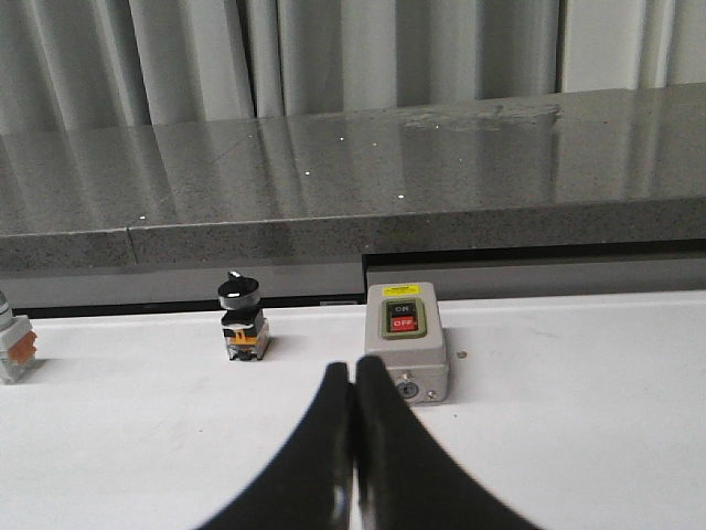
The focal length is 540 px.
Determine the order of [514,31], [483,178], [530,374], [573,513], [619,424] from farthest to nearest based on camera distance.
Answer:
[514,31]
[483,178]
[530,374]
[619,424]
[573,513]

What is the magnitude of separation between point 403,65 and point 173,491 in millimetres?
900

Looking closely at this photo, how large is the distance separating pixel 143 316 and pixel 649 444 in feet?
1.496

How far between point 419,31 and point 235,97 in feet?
1.241

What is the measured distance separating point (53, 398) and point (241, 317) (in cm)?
16.4

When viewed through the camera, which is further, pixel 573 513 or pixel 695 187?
pixel 695 187

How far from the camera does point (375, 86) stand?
42.24 inches

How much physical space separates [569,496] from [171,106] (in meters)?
1.026

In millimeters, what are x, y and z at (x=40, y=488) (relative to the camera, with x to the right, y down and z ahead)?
(-201, 153, 356)

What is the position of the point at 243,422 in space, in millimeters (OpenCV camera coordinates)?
(-78, 124, 399)

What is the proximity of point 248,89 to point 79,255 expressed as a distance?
2.079ft

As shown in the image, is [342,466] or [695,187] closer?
[342,466]

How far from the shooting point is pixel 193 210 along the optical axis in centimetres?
56.3

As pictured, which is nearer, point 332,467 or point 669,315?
point 332,467

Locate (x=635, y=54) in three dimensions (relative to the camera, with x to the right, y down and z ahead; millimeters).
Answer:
(521, -359, 996)

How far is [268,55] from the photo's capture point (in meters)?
1.029

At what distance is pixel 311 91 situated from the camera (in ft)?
3.537

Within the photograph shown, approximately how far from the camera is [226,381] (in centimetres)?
44.6

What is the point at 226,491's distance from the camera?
13.46 inches

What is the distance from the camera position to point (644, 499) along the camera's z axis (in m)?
0.309

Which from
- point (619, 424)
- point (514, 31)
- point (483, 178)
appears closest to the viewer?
point (619, 424)

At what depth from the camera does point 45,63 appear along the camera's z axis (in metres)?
1.098

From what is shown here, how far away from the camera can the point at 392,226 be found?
500 mm
